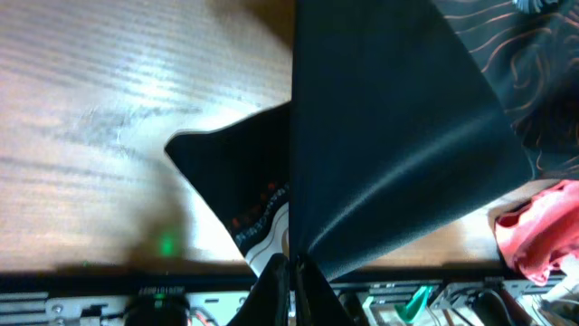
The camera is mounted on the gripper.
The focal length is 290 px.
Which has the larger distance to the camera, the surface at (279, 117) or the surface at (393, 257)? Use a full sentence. Between the surface at (393, 257) and the surface at (279, 117), the one that lies farther from the camera is the surface at (393, 257).
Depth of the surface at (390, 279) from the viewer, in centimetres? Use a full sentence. The estimated depth of the surface at (390, 279) from the camera is 42.3 cm.
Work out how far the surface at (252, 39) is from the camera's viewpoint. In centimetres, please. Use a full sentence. Relative to the camera, the surface at (252, 39) sits at a depth of 21.5 cm.
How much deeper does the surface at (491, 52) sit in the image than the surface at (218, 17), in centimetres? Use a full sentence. With the surface at (218, 17) set to zero depth, the surface at (491, 52) sits at 4.7 cm.
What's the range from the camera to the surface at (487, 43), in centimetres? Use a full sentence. The distance from the camera to the surface at (487, 43) is 24.3 cm.
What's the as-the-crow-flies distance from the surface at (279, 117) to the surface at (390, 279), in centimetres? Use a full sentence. The 3D distance between the surface at (279, 117) and the surface at (390, 279) comes to 31.1 cm.
